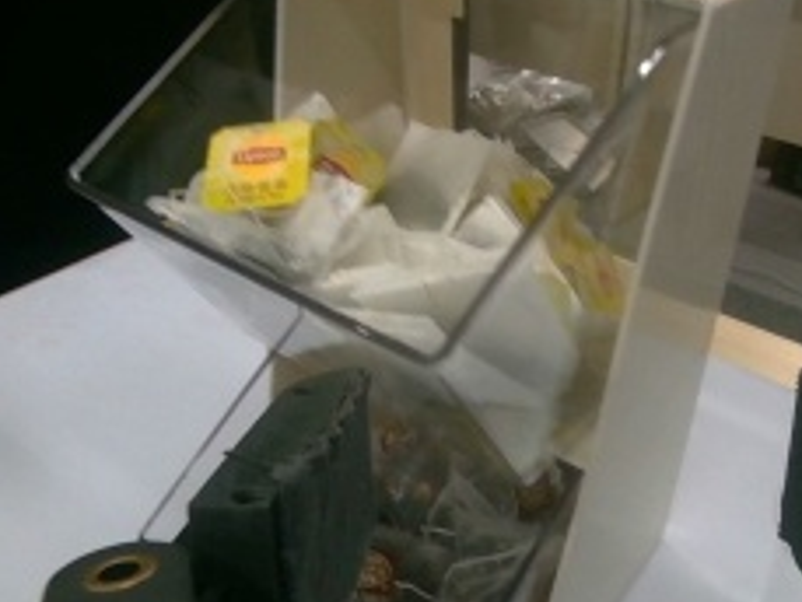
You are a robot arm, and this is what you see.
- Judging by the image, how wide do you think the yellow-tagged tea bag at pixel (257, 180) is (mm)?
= 28
